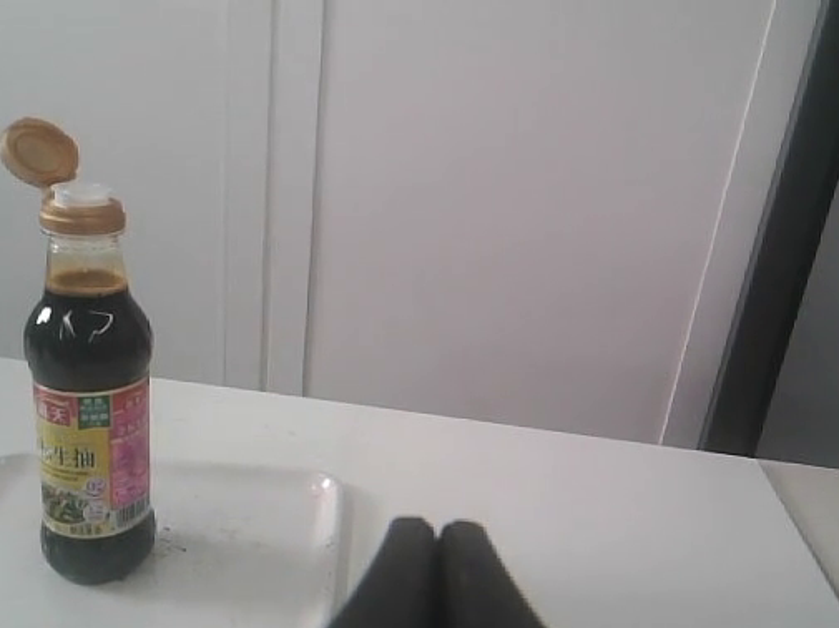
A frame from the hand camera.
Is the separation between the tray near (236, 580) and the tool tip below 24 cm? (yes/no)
No.
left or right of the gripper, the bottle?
left
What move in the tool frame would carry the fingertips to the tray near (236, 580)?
Left by 12.1 cm; down by 23.6 cm; forward by 33.7 cm.
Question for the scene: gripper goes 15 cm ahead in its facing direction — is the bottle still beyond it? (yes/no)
Yes.
